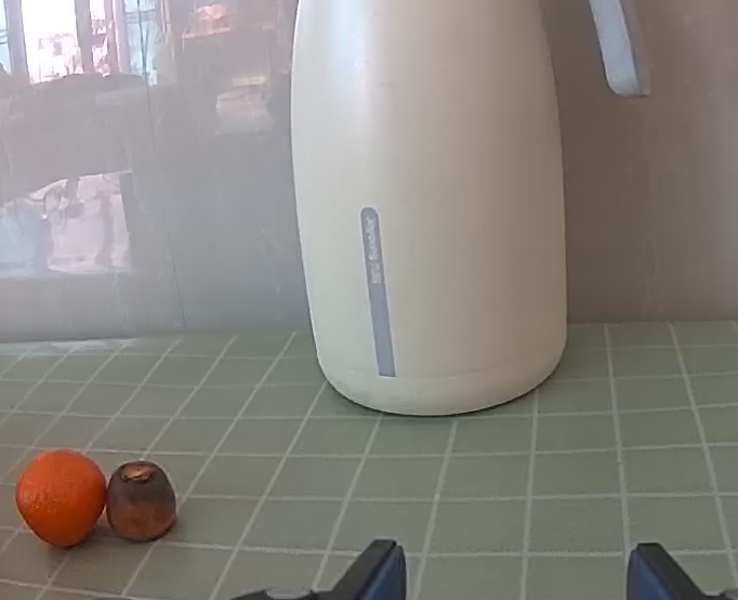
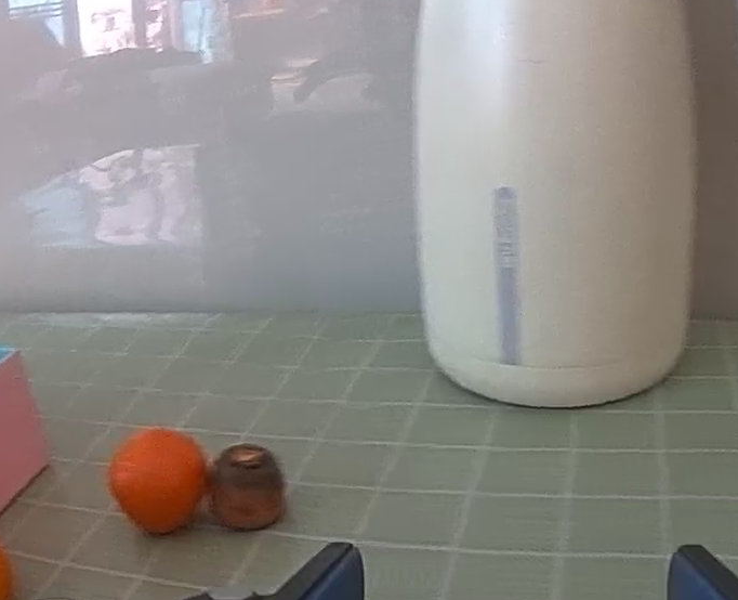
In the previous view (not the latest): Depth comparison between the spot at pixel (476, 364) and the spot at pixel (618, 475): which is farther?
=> I think the spot at pixel (476, 364).
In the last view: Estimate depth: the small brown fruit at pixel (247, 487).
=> That's 11.2 inches.
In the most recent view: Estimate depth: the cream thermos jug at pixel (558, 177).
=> Its depth is about 12.2 inches.
